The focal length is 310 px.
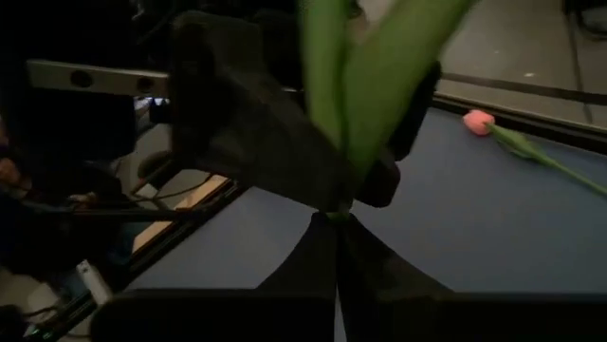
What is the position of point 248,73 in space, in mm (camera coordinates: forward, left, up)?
(112, 21, 36)

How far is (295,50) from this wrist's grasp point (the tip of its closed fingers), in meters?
0.086

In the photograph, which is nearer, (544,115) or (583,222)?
(583,222)

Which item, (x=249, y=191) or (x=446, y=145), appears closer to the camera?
(x=446, y=145)

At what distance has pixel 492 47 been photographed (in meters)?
2.164

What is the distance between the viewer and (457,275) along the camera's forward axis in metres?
0.336

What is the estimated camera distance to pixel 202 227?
2.291ft

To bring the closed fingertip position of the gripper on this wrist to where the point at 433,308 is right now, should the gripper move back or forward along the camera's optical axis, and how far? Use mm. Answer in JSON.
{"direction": "back", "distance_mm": 70}

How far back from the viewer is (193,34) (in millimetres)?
104

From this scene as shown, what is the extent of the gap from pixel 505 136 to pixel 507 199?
9.1 centimetres

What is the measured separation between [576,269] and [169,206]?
2.656 ft

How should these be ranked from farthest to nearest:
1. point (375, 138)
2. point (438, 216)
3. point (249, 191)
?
point (249, 191) → point (438, 216) → point (375, 138)

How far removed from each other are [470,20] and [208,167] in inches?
123.58

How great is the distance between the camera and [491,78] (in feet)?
6.313

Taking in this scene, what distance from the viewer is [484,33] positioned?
2338mm

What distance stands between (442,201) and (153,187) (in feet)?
2.907

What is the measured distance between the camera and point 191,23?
103 millimetres

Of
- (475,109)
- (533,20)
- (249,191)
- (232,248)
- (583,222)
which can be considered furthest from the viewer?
(533,20)

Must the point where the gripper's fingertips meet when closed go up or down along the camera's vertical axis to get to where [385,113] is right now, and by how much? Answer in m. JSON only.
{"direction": "up", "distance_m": 0.038}

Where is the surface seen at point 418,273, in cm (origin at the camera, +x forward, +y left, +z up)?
(6.6, -2.4, -2.1)

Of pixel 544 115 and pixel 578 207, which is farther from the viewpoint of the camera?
pixel 544 115

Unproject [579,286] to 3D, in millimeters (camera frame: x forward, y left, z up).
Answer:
(276, -246, -102)

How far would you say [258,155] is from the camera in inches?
4.15

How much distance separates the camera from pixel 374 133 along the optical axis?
4.00 inches

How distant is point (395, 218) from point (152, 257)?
1.825ft

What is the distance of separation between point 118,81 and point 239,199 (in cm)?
60.1

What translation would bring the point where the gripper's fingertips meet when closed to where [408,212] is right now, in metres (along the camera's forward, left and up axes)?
(0.323, -0.132, -0.037)
